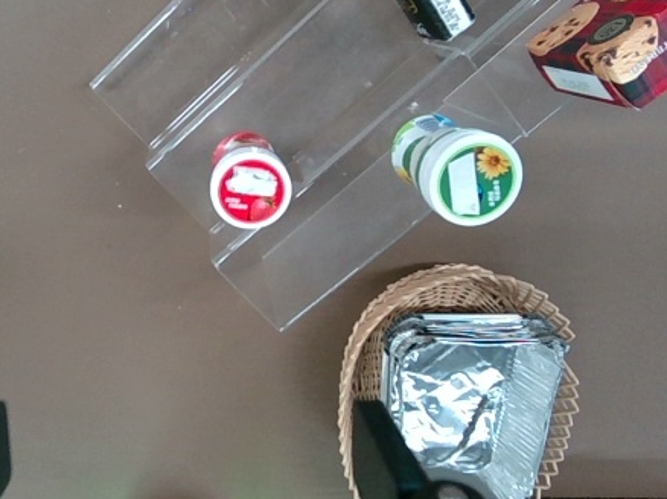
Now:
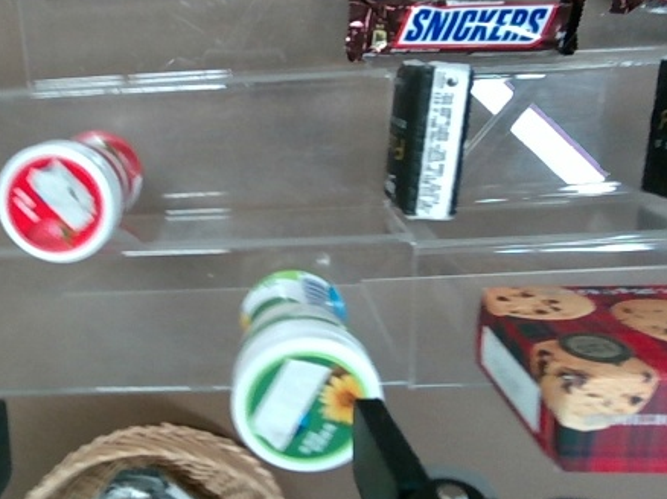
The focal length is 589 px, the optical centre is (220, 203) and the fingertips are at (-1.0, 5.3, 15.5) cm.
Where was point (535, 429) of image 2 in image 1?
[611, 98]
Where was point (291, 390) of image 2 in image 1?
[461, 178]
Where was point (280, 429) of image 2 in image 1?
[472, 203]
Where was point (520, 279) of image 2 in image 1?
[543, 20]
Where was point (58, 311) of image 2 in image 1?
[290, 249]
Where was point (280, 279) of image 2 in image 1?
[403, 133]
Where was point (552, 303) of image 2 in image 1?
[572, 22]
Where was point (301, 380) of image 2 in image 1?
[462, 169]
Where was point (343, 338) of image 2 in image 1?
[466, 132]
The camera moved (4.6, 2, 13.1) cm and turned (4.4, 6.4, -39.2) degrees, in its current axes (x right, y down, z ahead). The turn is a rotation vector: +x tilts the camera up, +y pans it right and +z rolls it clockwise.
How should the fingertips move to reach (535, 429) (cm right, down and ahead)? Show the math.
In image 1: (611, 98)
Lens distortion: small
Corrected for the turn = (611, 98) rotated by (-4.4, -6.4, 39.2) degrees = (494, 379)
Shift in y = 379 - 429 = -50 px
Pixels from centre = 379 - 203 = 176 px
Depth = (focal length · move down - pixels from centre · move ahead) / shift = (589 · 2 - 176 · 13.1) / (-50) = (1178 - 2305.6) / (-50) = -1127.6 / (-50) = 22.6 cm
Right of the camera ≈ 12.2 cm
Down from the camera ≈ 8.8 cm
Offset = (right, down, depth) - fingertips = (12.2, 8.8, 22.6) - (-1.0, 5.3, 15.5) = (13.2, 3.5, 7.1) cm
Would the fingertips close on that exact spot? no
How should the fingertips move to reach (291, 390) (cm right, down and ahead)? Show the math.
In image 1: (461, 178)
Lens distortion: small
Corrected for the turn = (461, 178) rotated by (-4.4, -6.4, 39.2) degrees = (342, 352)
Shift in x = 342 - 291 = 51 px
Pixels from centre = 342 - 220 = 122 px
Depth = (focal length · move right - pixels from centre · move ahead) / shift = (589 · 4.6 - 122 · 13.1) / 51 = (2709.4 - 1598.2) / 51 = 1111.2 / 51 = 21.8 cm
Right of the camera = (x - centre x) · depth / focal length = (291 - 220) · 21.8 / 589 = 2.6 cm
Down from the camera = (y - centre y) · depth / focal length = (390 - 203) · 21.8 / 589 = 6.9 cm
Offset = (right, down, depth) - fingertips = (2.6, 6.9, 21.8) - (-1.0, 5.3, 15.5) = (3.6, 1.6, 6.3) cm
Would the fingertips close on that exact spot? no
